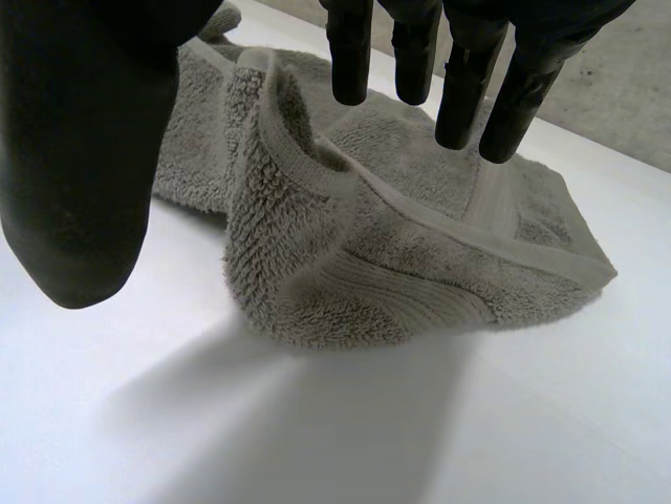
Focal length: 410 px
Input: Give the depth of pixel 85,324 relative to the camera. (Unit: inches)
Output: 6.2 in
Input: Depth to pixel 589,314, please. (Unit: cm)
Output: 23.4 cm
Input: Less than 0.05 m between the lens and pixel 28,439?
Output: nope
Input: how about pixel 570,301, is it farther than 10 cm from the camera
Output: yep
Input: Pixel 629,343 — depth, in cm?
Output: 22.3 cm
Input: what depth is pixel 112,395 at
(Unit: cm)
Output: 14.0 cm
